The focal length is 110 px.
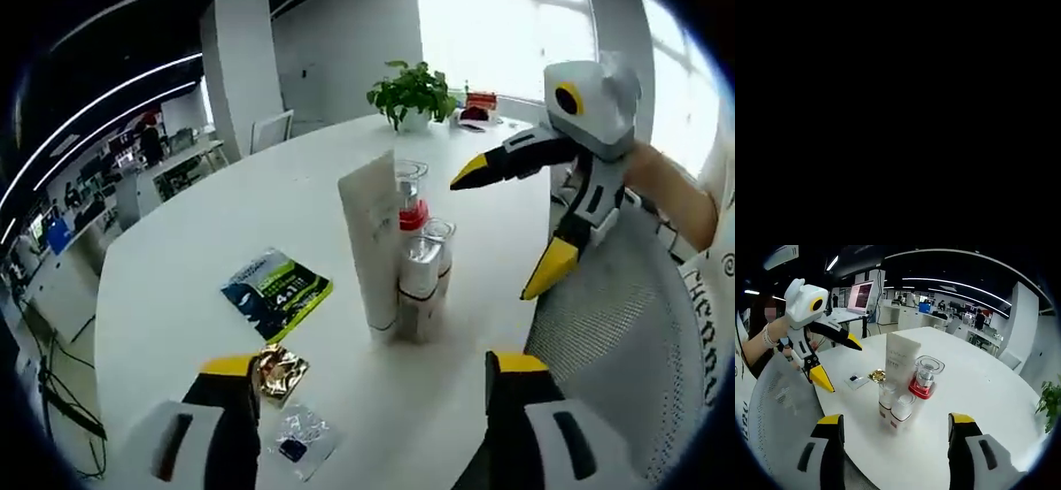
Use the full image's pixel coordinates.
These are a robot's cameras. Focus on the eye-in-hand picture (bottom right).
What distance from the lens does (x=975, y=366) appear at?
497mm

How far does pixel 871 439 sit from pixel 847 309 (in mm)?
941

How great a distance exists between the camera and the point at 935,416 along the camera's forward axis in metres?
0.251

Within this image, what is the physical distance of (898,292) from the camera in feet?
14.431

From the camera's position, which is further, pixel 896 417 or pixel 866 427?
pixel 866 427

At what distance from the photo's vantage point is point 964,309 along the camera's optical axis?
361.7 centimetres

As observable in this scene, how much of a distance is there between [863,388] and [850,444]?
0.171 metres

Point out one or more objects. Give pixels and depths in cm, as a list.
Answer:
- red-based bottle (926, 375): 14.4 cm
- small bottles (886, 395): 16.0 cm
- tube (902, 359): 15.7 cm

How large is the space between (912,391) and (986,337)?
277.4 centimetres

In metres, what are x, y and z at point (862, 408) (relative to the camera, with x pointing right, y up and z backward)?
(-0.086, -0.103, -0.252)

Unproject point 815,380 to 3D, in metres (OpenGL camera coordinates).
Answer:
(-0.122, -0.020, -0.129)

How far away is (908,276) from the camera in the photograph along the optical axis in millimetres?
3708

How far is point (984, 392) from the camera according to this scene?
32.9 centimetres

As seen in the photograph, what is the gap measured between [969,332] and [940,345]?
187.6cm

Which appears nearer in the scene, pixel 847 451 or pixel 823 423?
pixel 823 423

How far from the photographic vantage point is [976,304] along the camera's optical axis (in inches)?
126.41

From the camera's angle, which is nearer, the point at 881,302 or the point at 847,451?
the point at 847,451

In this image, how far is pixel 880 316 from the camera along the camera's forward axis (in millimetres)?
3357
